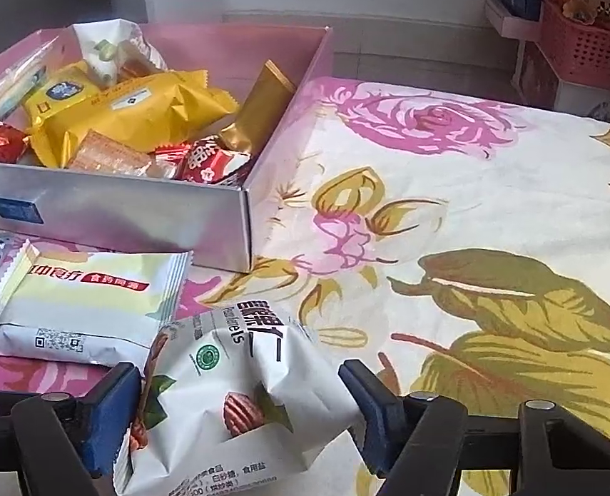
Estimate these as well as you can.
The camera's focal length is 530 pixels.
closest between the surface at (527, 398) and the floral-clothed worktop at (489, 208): the surface at (527, 398)
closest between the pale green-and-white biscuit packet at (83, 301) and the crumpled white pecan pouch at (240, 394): the crumpled white pecan pouch
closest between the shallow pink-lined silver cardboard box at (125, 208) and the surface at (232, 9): the shallow pink-lined silver cardboard box at (125, 208)
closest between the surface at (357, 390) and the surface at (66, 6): the surface at (357, 390)
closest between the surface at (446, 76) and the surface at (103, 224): the surface at (103, 224)
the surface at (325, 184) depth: 289 millimetres
